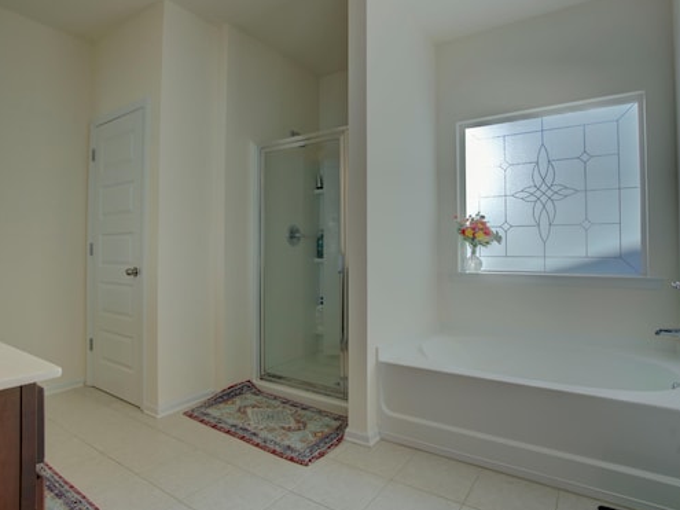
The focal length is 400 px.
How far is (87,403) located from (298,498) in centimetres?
182

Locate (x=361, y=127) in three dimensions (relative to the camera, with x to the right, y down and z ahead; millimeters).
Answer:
(122, -733, 2256)

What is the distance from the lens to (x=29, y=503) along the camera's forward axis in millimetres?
773

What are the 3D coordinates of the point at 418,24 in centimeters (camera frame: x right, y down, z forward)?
(55, -165, 280)

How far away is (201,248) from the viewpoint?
9.28 feet

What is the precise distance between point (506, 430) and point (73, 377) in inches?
117

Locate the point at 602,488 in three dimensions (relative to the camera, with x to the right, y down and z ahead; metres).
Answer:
(1.11, 0.99, 1.77)

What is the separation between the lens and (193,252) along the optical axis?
276 centimetres

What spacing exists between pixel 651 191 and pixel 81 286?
13.1 ft

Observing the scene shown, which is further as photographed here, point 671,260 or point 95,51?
point 95,51

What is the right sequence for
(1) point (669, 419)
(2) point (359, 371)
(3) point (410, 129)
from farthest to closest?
(3) point (410, 129)
(2) point (359, 371)
(1) point (669, 419)

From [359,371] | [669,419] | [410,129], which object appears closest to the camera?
[669,419]

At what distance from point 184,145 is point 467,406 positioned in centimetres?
237

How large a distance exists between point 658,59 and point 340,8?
6.59 feet

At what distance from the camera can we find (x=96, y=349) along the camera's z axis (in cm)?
297

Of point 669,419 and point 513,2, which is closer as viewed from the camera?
point 669,419

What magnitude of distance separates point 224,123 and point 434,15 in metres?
1.66

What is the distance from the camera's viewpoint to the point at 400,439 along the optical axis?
2256 millimetres

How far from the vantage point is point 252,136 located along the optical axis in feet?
10.1

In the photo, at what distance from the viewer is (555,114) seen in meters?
2.80

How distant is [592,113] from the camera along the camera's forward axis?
8.85 feet

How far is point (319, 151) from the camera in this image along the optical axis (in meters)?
2.90

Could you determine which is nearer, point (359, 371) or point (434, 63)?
point (359, 371)
